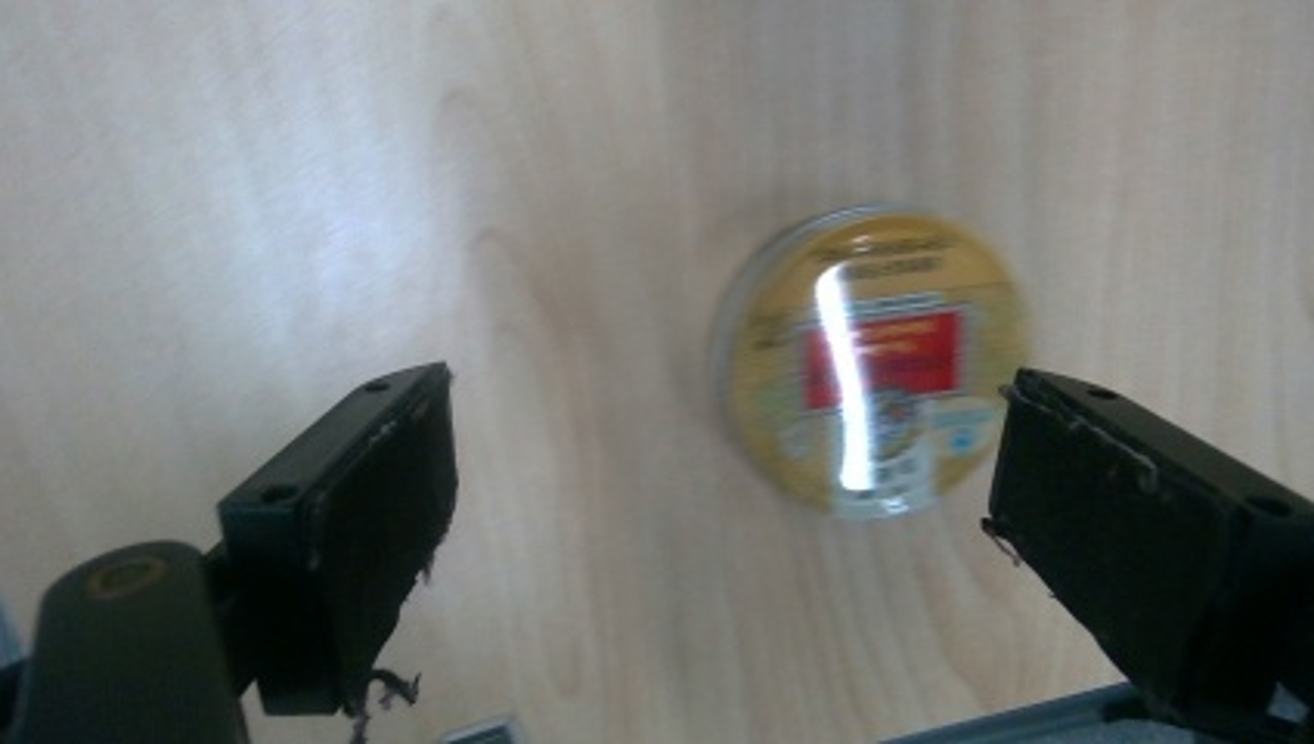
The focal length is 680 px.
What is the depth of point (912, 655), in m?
0.200
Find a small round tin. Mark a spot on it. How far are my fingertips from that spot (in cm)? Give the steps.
Where the fingertips would meet: at (709, 410), depth ≈ 11.2 cm
Small round tin: at (869, 351), depth ≈ 14.5 cm
Forward = object depth - fingertip depth = 14.5 - 11.2 = 3.3 cm
Right of the fingertips ≈ 3.7 cm
Down from the fingertips ≈ -1.1 cm
Distance = √(forward² + right² + down²) = √(3.3² + 3.7² + (-1.1)²) = 5.1 cm
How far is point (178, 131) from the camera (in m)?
0.134
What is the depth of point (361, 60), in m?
0.136
